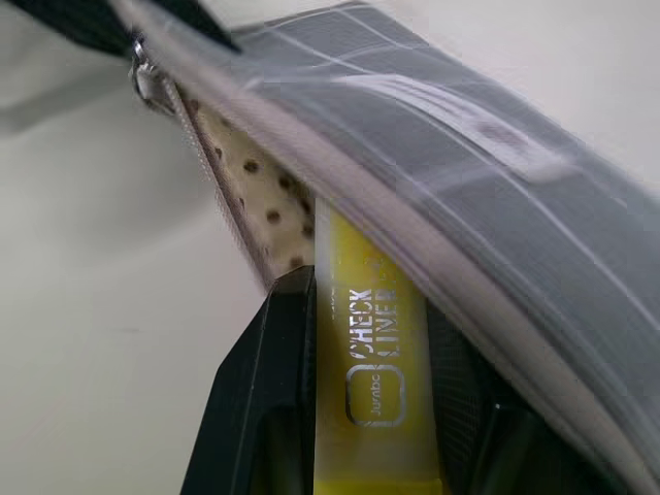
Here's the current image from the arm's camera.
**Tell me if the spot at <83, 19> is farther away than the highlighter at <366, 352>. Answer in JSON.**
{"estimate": true}

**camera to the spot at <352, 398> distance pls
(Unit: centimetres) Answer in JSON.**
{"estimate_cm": 7.5}

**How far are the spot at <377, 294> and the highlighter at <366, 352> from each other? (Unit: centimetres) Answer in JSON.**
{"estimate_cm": 1.1}

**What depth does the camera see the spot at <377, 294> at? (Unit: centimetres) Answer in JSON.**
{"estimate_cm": 8.0}

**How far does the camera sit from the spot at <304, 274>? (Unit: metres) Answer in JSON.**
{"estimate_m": 0.085}

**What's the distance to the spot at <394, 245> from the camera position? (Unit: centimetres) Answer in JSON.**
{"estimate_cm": 7.7}

